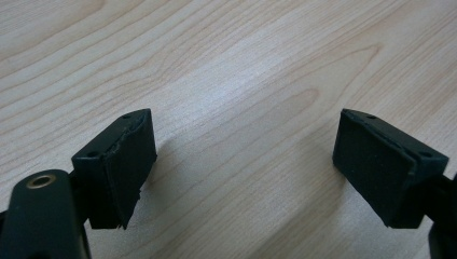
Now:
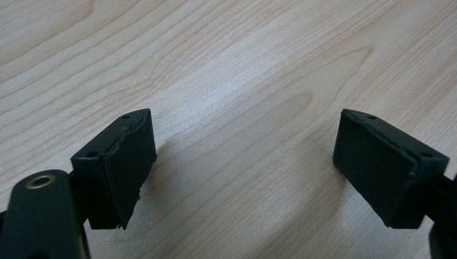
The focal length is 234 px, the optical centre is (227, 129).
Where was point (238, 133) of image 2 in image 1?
[245, 126]
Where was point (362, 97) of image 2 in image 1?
[369, 95]
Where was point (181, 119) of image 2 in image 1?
[189, 111]
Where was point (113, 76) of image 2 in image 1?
[123, 67]
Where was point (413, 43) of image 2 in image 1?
[422, 43]
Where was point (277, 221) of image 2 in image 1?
[282, 213]
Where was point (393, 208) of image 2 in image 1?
on the gripper
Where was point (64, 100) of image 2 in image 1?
[75, 90]
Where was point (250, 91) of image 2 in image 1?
[258, 85]
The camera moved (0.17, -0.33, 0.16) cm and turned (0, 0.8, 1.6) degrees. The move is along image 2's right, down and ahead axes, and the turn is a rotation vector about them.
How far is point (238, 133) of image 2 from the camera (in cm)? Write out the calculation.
In image 1: (245, 126)
Lens distortion: small
Without the rotation = (245, 126) rotated by (0, -0.8, -1.6) degrees = (242, 126)
Parallax in y = 126 - 133 = -7 px, too small to triangulate
Depth by eye: about 10.5 cm
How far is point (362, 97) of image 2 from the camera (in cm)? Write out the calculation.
In image 1: (369, 95)
Lens distortion: small
Without the rotation = (369, 95) rotated by (0, -0.8, -1.6) degrees = (364, 91)
Parallax in y = 91 - 97 = -6 px, too small to triangulate
Depth by eye: about 11.3 cm
